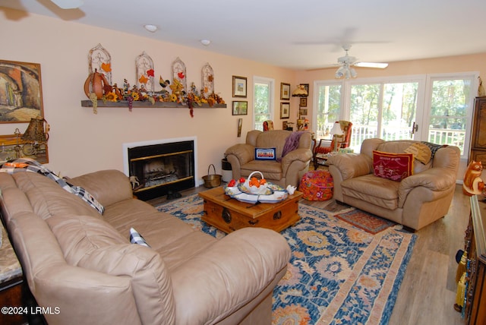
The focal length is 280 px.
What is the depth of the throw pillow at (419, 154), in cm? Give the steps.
Endpoints: (409, 145), (430, 160)
Actual span ≈ 32.8 cm
Apparent span = √((430 - 409)² + (160 - 145)²) = 26 px
Depth = focal length × actual span / apparent span = 280 × 32.8 / 26 = 353.2 cm
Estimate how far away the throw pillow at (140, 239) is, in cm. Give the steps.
Endpoints: (130, 228), (149, 247)
Actual span ≈ 12.0 cm
Apparent span = √((149 - 130)² + (247 - 228)²) = 27 px
Depth = focal length × actual span / apparent span = 280 × 12.0 / 27 = 124.4 cm
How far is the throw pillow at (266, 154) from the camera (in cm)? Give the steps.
Endpoints: (254, 154), (276, 154)
Actual span ≈ 37.8 cm
Apparent span = 276 - 254 = 22 px
Depth = focal length × actual span / apparent span = 280 × 37.8 / 22 = 481.1 cm
